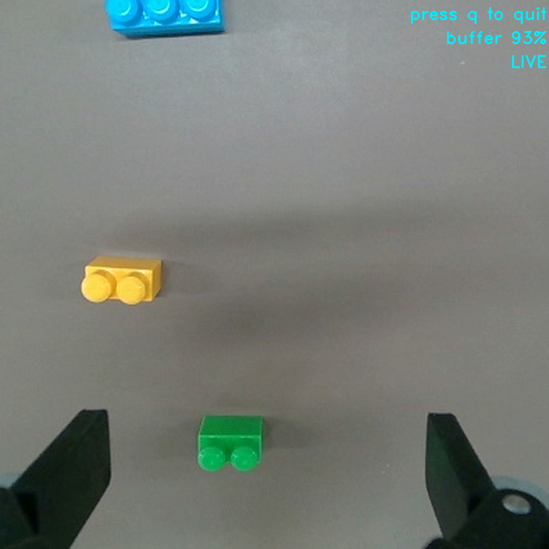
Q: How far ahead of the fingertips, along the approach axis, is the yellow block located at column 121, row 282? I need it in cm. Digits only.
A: 32.0
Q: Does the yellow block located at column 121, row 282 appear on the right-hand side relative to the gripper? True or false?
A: False
